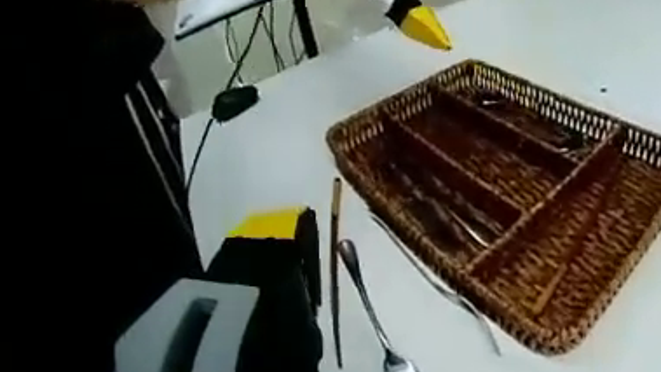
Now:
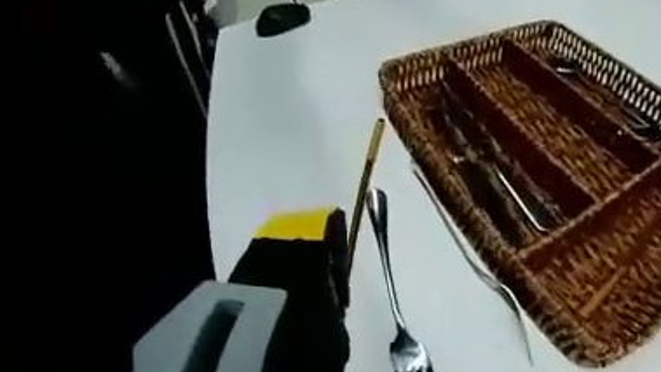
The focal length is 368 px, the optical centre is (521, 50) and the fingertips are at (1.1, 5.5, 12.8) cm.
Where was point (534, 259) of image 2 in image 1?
[481, 270]
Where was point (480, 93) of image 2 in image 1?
[415, 139]
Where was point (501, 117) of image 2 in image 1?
[435, 157]
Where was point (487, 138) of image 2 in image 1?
[429, 177]
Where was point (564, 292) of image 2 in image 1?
[517, 295]
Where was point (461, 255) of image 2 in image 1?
[425, 280]
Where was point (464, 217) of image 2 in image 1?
[418, 246]
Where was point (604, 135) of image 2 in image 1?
[531, 154]
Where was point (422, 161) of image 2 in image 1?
[375, 207]
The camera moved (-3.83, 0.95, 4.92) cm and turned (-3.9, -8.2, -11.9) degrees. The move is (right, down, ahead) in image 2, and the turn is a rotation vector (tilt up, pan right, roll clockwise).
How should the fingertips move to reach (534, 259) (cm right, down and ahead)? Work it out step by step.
Match in image 1: (481, 270)
Lens distortion: too large to triangulate
Depth by eye ≈ 22.7 cm
Right of the camera ≈ 0.9 cm
Down from the camera ≈ 14.6 cm
Offset = (right, down, depth) − fingertips = (0.9, 14.6, 22.7) − (1.1, 5.5, 12.8) = (-0.2, 9.1, 9.9) cm
Would the fingertips close on that exact spot? no
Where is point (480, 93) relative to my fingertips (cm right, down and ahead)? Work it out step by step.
Match in image 1: (415, 139)
Lens distortion: too large to triangulate
Depth by eye ≈ 37.2 cm
Right of the camera = (x − centre x) × depth / focal length = (480 − 521) × 37.2 / 368 = -4.1 cm
Down from the camera = (y − centre y) × depth / focal length = (93 − 50) × 37.2 / 368 = 4.3 cm
Offset = (right, down, depth) − fingertips = (-4.1, 4.3, 37.2) − (1.1, 5.5, 12.8) = (-5.2, -1.2, 24.4) cm
Would the fingertips close on that exact spot? no
